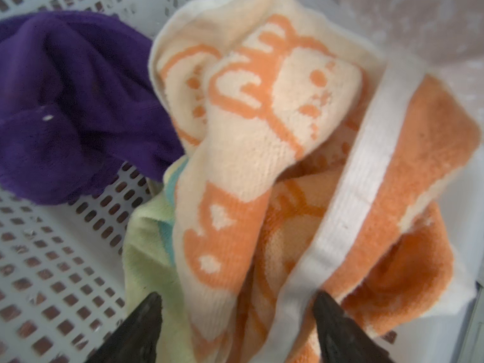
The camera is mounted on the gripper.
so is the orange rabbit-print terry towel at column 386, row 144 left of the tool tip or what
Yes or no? no
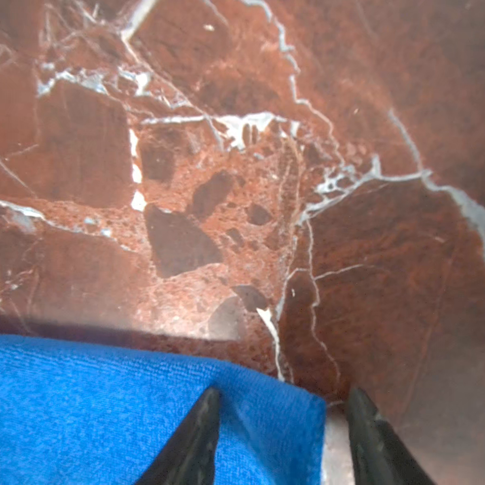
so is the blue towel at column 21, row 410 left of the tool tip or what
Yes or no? yes
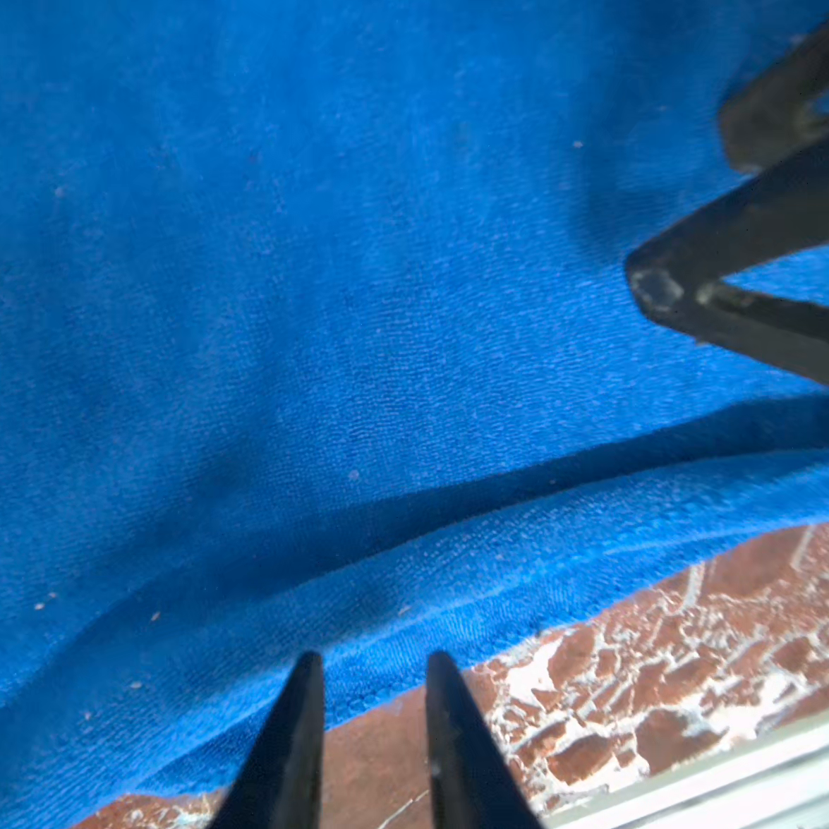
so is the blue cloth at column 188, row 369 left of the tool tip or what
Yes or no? yes
